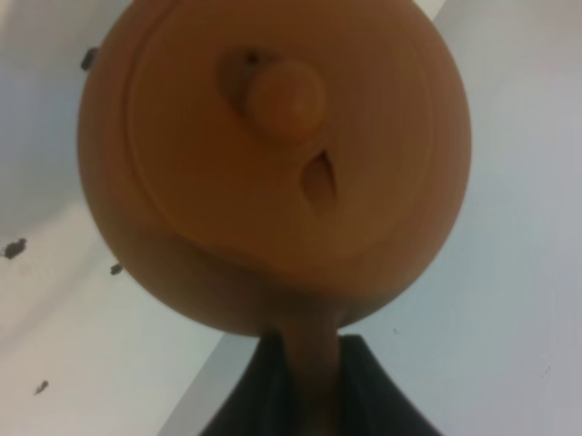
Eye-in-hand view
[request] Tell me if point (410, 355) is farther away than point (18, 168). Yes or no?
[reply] Yes.
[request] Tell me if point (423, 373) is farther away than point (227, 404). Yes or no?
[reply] Yes.
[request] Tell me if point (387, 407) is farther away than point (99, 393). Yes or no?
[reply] No.
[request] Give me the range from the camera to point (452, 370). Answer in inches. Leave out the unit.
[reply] 17.8
